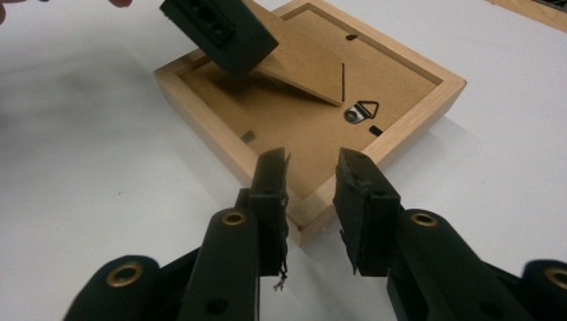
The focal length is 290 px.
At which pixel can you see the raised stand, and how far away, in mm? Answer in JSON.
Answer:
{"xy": [301, 66], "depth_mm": 143}

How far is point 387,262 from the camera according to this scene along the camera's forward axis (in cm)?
7.7

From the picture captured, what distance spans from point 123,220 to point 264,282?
7.3 centimetres

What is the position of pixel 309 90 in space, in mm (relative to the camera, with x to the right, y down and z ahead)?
(13, -34, 140)

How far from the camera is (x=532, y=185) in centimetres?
15.9

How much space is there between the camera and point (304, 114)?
14.5 cm

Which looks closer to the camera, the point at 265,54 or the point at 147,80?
the point at 265,54

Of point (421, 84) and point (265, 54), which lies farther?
point (421, 84)

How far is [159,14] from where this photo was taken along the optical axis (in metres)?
0.246

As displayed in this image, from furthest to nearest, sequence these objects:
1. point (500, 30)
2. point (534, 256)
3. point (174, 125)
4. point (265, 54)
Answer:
point (500, 30) → point (174, 125) → point (534, 256) → point (265, 54)

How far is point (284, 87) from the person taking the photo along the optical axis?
0.512 feet

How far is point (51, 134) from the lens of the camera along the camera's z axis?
0.167 metres

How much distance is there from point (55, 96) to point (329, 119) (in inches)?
6.88

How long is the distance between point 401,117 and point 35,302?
0.576ft

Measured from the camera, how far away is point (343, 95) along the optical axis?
151mm

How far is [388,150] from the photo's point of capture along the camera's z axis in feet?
0.389

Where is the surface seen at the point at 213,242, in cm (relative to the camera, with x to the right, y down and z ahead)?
(-1.5, 1.8, 6.2)

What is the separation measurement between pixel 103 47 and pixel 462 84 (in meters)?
0.241
